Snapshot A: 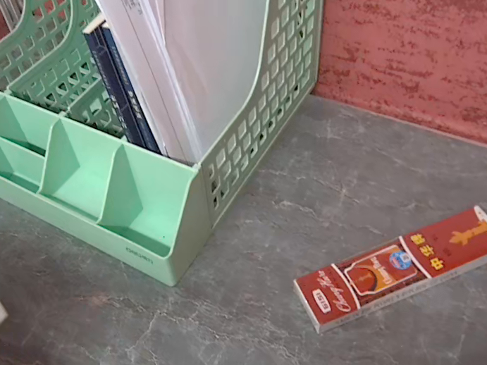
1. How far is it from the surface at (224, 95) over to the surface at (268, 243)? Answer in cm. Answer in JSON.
{"result_cm": 14.3}
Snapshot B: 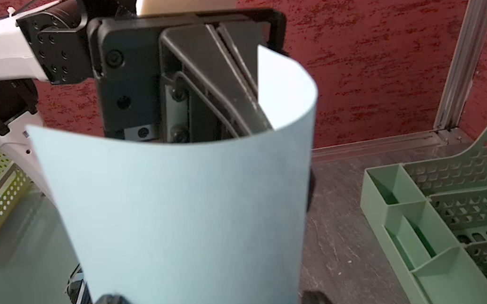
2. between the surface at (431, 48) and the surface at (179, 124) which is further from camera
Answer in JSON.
{"result": "surface at (431, 48)"}
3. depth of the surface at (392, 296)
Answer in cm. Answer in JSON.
{"result_cm": 53.5}
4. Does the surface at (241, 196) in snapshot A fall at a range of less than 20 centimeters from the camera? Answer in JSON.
{"result": false}
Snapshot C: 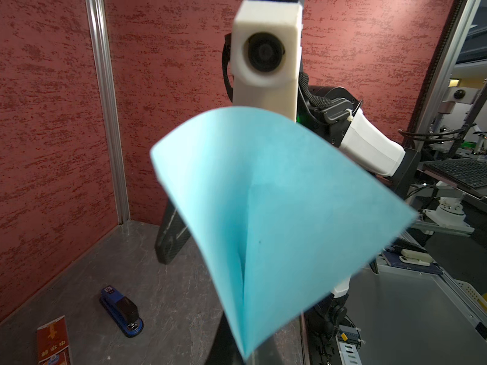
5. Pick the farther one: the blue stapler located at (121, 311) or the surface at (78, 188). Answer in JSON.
{"result": "surface at (78, 188)"}
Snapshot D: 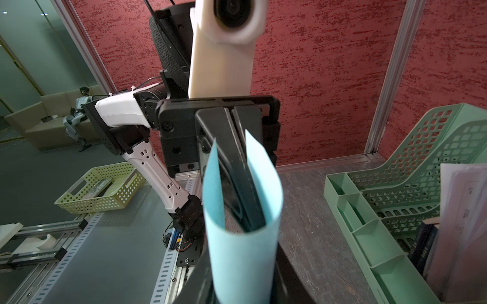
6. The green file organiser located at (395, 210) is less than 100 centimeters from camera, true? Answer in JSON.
{"result": true}
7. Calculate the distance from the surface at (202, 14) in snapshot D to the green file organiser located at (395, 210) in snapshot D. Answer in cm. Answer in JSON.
{"result_cm": 70.1}
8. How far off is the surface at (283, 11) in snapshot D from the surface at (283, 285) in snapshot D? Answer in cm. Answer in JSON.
{"result_cm": 64.3}
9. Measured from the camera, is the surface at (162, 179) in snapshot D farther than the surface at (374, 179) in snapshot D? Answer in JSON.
{"result": false}
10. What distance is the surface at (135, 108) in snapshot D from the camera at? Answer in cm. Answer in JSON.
{"result_cm": 27.8}
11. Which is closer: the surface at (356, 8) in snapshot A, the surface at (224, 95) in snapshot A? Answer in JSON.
{"result": "surface at (224, 95) in snapshot A"}
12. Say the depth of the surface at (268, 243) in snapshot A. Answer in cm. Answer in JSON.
{"result_cm": 46.7}
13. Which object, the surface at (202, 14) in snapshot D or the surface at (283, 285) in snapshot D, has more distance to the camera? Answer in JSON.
{"result": "surface at (202, 14) in snapshot D"}
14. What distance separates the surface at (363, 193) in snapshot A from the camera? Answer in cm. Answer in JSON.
{"result_cm": 50.3}
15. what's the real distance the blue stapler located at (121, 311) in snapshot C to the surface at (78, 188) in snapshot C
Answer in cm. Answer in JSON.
{"result_cm": 41.1}
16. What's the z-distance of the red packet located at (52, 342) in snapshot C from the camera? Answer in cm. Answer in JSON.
{"result_cm": 44.9}
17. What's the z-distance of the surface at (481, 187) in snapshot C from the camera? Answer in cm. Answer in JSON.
{"result_cm": 53.3}
